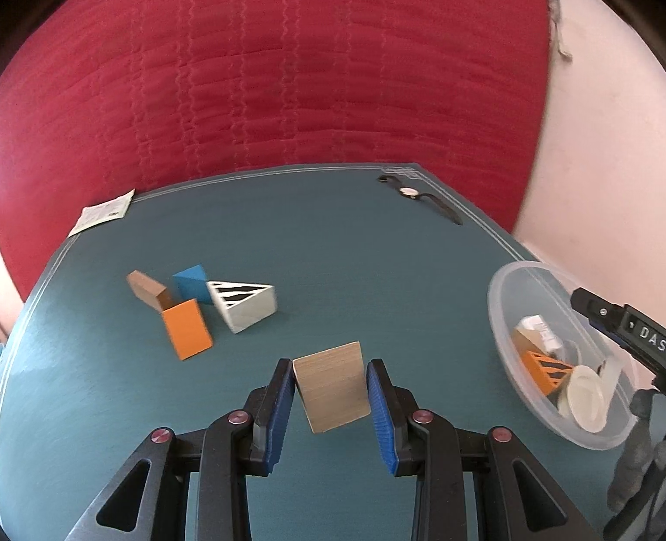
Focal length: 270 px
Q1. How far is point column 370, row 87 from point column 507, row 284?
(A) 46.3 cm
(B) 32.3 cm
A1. (A)

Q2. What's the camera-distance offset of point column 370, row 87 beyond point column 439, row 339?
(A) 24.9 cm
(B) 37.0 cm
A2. (A)

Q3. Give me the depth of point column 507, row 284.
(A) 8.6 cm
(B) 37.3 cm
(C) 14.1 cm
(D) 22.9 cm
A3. (D)

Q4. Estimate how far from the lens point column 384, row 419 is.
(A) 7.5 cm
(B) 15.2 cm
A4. (A)

